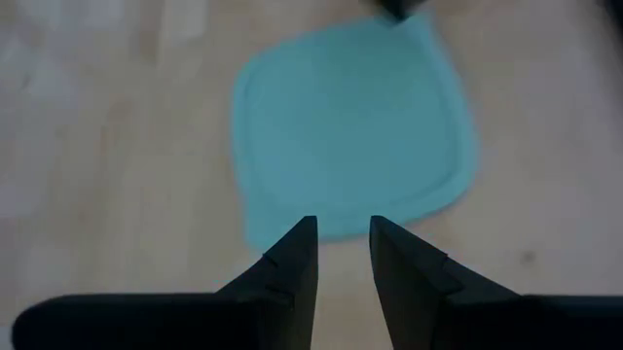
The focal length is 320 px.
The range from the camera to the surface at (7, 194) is twenty-six centimetres.
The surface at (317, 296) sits nineteen centimetres from the camera.
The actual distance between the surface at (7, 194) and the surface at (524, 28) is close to forty-three centimetres.
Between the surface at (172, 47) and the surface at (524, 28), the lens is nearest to the surface at (524, 28).
